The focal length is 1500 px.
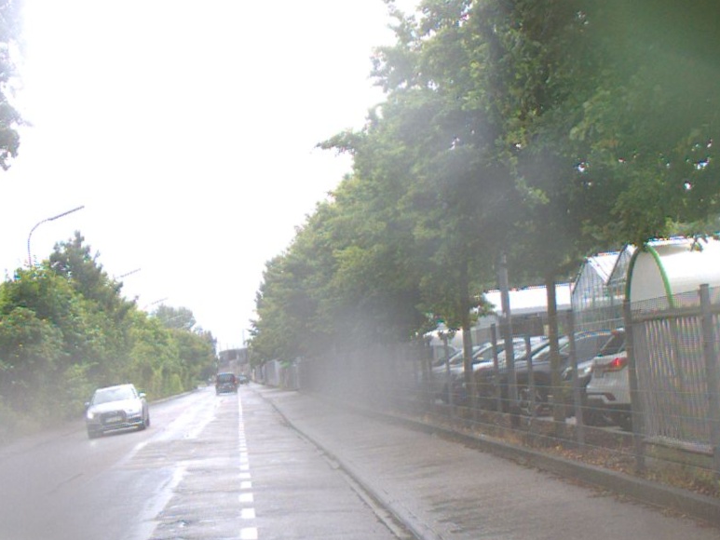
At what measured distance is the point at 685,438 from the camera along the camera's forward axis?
13980mm

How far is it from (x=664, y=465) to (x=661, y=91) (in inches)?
140

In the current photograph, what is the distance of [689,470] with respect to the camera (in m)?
13.3

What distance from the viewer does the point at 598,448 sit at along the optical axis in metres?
18.7

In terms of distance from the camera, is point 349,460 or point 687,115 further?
point 349,460

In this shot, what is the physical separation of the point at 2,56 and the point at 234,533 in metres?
35.7

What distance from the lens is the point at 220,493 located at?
19.3 m

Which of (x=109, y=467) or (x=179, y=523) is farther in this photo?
(x=109, y=467)

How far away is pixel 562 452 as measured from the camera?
715 inches

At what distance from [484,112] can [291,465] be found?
30.0 feet

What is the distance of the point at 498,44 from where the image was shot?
56.0 feet

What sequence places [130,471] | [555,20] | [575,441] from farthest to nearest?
[130,471]
[575,441]
[555,20]

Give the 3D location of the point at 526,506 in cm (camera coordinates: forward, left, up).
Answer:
(1452, -162, -219)

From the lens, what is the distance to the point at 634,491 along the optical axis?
13.9m

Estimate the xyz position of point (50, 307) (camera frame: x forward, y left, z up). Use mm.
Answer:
(64412, 13292, -1560)

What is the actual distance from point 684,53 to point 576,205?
8365 mm

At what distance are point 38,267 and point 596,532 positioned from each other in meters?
56.0

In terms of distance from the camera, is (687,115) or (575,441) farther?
(575,441)

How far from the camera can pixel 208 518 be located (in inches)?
640

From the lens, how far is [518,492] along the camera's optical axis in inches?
628

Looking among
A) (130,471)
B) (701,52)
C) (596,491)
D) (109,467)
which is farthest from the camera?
(109,467)

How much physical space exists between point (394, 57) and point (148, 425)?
2297 cm

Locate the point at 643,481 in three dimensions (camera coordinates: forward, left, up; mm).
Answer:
(13845, -2607, -1860)
